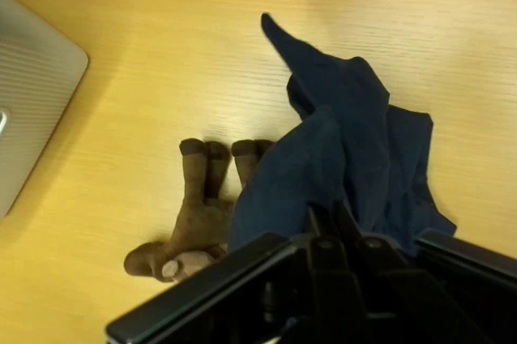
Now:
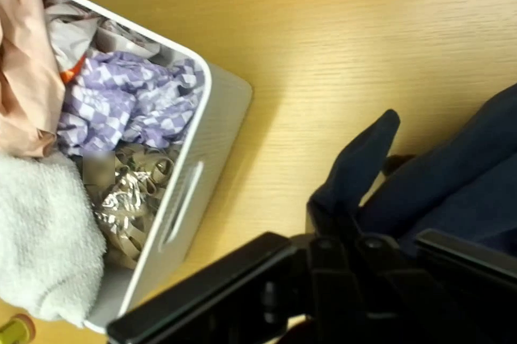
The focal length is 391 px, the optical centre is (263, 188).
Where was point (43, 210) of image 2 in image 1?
out of view
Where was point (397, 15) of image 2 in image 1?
[220, 15]
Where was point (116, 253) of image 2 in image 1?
out of view
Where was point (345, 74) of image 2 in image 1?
[172, 60]
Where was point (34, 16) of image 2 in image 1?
out of view
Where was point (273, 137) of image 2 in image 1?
[104, 108]
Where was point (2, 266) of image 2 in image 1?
out of view
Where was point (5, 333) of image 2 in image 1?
out of view
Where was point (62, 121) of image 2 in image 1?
out of view
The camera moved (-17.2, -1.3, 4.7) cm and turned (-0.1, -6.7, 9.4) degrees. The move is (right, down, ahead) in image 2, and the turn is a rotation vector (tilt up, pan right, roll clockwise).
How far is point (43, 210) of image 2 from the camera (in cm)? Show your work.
Same point in image 1: out of view, so can't triangulate
Estimated depth ≈ 40.7 cm
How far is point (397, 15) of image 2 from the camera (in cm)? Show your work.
Same point in image 1: (220, 15)
Lens distortion: small
Corrected for the turn = (220, 15) rotated by (0.1, 6.7, -9.4) degrees = (238, 21)
Shift in x = 238 - 397 = -159 px
Pixels from centre = 238 - 263 = -25 px
Depth = (focal length × move right - pixels from centre × move ahead) / shift = (391 × (-17.2) - (-25) × 4.7) / (-159) = (-6725.2 - (-117.5)) / (-159) = -6607.7 / (-159) = 41.6 cm
